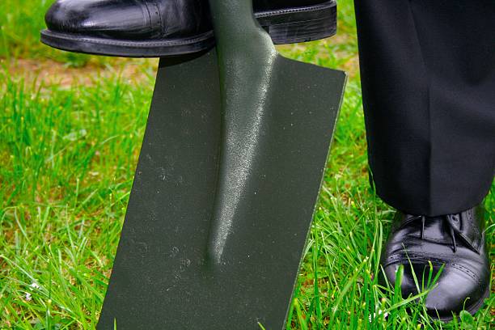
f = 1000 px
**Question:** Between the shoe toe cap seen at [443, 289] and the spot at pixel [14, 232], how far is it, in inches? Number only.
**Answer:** 19.8

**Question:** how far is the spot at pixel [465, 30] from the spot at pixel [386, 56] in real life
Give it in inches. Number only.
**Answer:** 3.1

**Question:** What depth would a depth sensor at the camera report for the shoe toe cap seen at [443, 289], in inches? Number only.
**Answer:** 38.9

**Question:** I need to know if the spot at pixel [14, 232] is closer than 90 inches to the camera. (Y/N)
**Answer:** Y.

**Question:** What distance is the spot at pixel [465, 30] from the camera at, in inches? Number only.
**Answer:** 37.9

